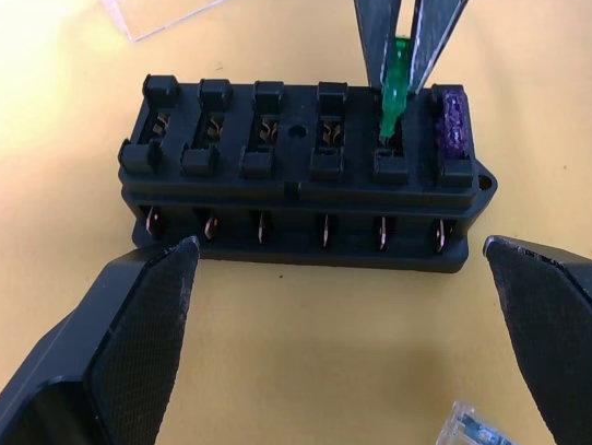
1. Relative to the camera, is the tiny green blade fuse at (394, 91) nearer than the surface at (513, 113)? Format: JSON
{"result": true}
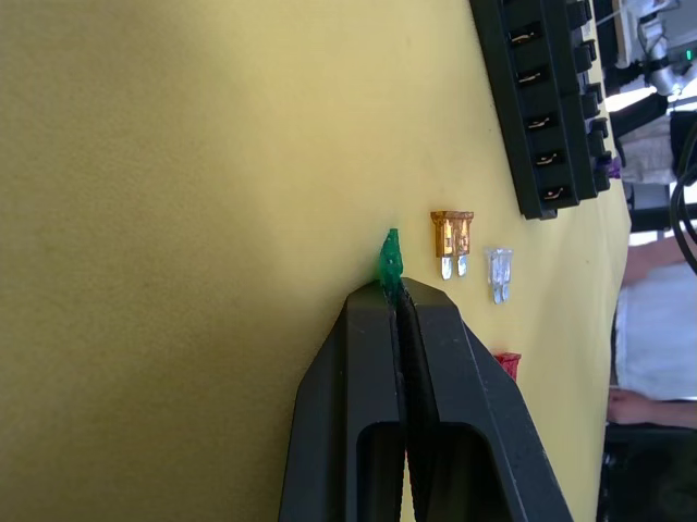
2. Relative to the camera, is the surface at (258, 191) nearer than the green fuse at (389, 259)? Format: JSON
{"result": true}
